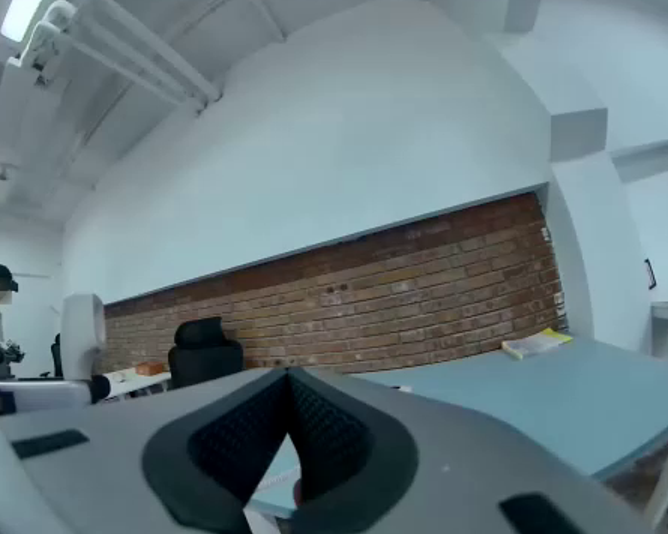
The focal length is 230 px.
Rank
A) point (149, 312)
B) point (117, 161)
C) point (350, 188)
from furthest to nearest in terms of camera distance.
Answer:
point (117, 161) → point (149, 312) → point (350, 188)

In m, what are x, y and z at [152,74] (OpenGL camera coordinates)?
(-1.214, 1.382, -0.967)

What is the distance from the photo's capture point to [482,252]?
100.2 centimetres

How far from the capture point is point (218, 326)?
1160 millimetres

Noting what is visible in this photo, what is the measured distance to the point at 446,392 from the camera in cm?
73.2

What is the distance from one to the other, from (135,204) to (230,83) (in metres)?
1.383

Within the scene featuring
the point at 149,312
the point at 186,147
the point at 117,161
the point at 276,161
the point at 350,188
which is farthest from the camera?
the point at 117,161

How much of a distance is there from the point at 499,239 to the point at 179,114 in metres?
2.539

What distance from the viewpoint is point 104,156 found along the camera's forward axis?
1.668 m

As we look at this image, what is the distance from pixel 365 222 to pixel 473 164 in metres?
0.558

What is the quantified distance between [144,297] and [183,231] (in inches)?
34.78

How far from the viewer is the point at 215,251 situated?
123.6cm

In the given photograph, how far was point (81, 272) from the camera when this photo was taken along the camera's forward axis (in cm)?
191.1

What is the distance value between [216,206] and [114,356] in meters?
2.227

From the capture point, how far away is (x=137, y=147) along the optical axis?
1684 mm

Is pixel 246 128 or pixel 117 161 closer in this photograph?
pixel 246 128

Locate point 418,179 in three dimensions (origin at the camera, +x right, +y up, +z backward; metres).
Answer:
(0.382, 0.385, -0.967)

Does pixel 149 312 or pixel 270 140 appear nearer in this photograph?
pixel 270 140

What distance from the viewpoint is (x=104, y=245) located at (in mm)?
1716

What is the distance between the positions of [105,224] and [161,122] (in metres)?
1.325

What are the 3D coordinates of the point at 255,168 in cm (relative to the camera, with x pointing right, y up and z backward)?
(-44.4, 58.0, -120.4)

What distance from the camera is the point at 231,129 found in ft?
4.238
